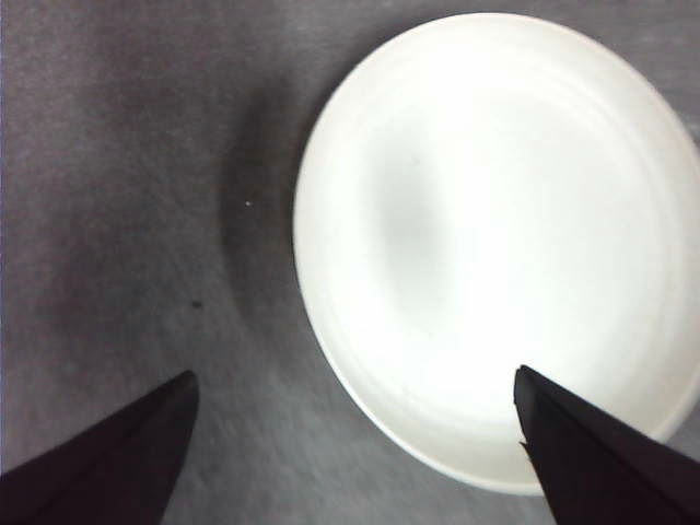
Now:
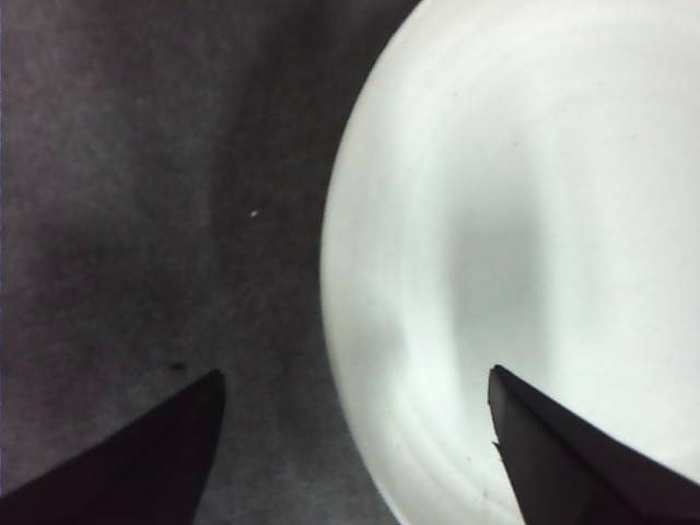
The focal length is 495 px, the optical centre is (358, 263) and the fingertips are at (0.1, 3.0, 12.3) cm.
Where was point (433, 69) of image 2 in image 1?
[361, 113]
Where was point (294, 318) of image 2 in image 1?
[275, 271]
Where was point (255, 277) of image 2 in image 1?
[249, 244]
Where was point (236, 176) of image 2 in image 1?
[236, 179]
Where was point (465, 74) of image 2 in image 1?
[382, 117]
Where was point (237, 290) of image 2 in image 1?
[237, 252]
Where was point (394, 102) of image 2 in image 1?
[337, 133]
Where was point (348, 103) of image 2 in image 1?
[307, 131]
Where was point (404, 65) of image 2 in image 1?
[343, 110]
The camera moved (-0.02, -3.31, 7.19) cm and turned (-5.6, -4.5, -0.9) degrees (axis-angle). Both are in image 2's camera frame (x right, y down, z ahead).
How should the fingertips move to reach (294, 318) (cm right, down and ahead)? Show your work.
In image 1: (275, 271)
Lens distortion: small
Without the rotation = (275, 271) rotated by (5.6, 4.5, 0.9) degrees = (315, 222)
Disparity in y = 222 - 318 = -96 px
Pixels from centre = 222 - 263 = -41 px
Depth = (focal length × move down - pixels from centre × move ahead) / disparity = (495 × (-3.31) - (-41) × 7.19) / (-96) = (-1638.45 - (-294.79)) / (-96) = -1343.66 / (-96) = 14.0 cm
Right of the camera = (x - centre x) × depth / focal length = (294 - 358) × 14.0 / 495 = -1.8 cm
Down from the camera = (y - centre y) × depth / focal length = (318 - 263) × 14.0 / 495 = 1.6 cm
Offset = (right, down, depth) - fingertips = (-1.8, 1.6, 14.0) - (0.1, 3.0, 12.3) = (-1.9, -1.4, 1.7) cm
Would the fingertips close on that exact spot? no
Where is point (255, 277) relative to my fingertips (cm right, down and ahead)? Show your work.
In image 1: (249, 244)
Lens distortion: small
Without the rotation = (249, 244) rotated by (5.6, 4.5, 0.9) degrees = (289, 194)
Disparity in y = 194 - 277 = -83 px
Pixels from centre = 194 - 263 = -69 px
Depth = (focal length × move down - pixels from centre × move ahead) / disparity = (495 × (-3.31) - (-69) × 7.19) / (-83) = (-1638.45 - (-496.11)) / (-83) = -1142.34 / (-83) = 13.8 cm
Right of the camera = (x - centre x) × depth / focal length = (255 - 358) × 13.8 / 495 = -2.9 cm
Down from the camera = (y - centre y) × depth / focal length = (277 - 263) × 13.8 / 495 = 0.4 cm
Offset = (right, down, depth) - fingertips = (-2.9, 0.4, 13.8) - (0.1, 3.0, 12.3) = (-3.0, -2.6, 1.5) cm
Would the fingertips close on that exact spot? no
